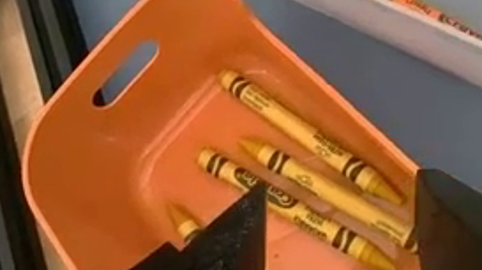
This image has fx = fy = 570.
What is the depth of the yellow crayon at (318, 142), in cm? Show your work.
Actual span ≈ 9.3 cm
Opposite edges: (221, 72), (400, 202)
Apparent span = √((400 - 221)² + (202 - 72)²) = 221 px
Depth = focal length × actual span / apparent span = 570 × 9.3 / 221 = 24.0 cm
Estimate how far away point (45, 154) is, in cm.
21.3
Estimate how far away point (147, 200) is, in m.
0.247
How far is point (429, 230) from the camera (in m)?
0.094
